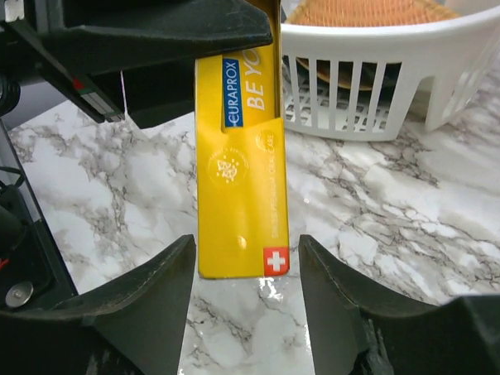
**Hey, is the white basket at (444,57) within 40 cm of your fingertips right now?
Options: No | Yes**
Yes

